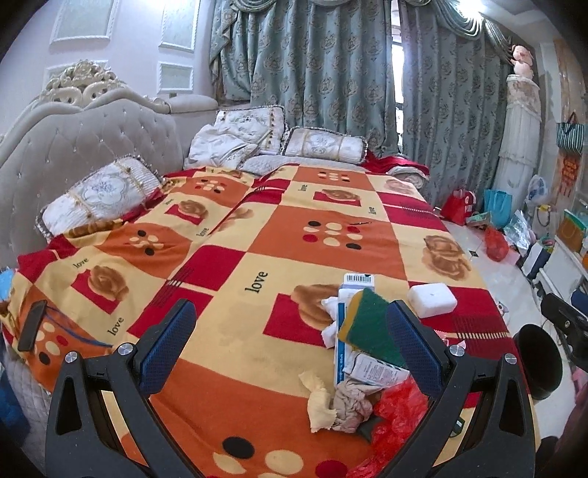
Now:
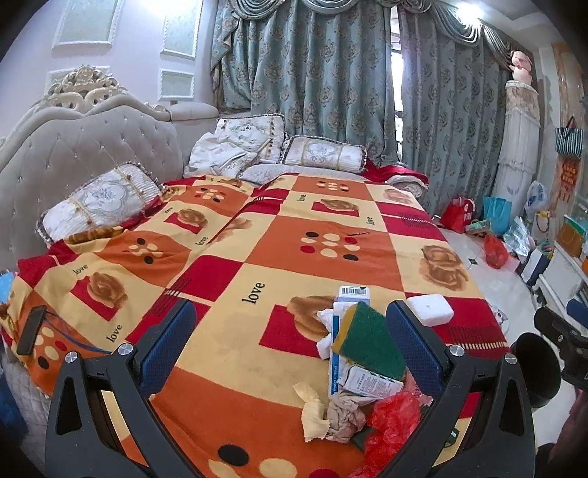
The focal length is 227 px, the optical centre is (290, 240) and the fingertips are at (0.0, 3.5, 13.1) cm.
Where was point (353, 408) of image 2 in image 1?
[360, 397]
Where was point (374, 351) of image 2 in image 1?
[381, 339]
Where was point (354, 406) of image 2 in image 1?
[361, 395]
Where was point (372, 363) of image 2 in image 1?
[378, 351]
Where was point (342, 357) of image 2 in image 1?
[348, 345]
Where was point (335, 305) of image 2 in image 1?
[340, 292]
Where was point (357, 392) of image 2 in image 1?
[364, 380]
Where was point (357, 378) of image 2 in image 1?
[364, 366]
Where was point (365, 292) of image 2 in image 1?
[369, 279]
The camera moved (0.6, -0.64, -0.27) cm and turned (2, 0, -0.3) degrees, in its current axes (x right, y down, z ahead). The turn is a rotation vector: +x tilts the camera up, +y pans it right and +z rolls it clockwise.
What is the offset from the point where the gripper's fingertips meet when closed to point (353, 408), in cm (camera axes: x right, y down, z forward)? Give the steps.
Match in image 1: (360, 397)
Lens distortion: too large to triangulate
Estimated depth ≈ 18.1 cm
Right of the camera ≈ 6.5 cm
Down from the camera ≈ 17.4 cm
From the fingertips = (right, down, depth) − fingertips = (6.5, 17.4, 18.1) − (0.0, 3.5, 13.1) = (6.5, 13.9, 5.0) cm
Is that point where the fingertips would close? no
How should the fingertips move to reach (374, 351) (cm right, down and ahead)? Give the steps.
Match in image 1: (381, 339)
Lens distortion: too large to triangulate
Estimated depth ≈ 21.8 cm
Right of the camera ≈ 9.3 cm
Down from the camera ≈ 12.3 cm
From the fingertips = (right, down, depth) − fingertips = (9.3, 12.3, 21.8) − (0.0, 3.5, 13.1) = (9.3, 8.8, 8.7) cm
Is that point where the fingertips would close? no
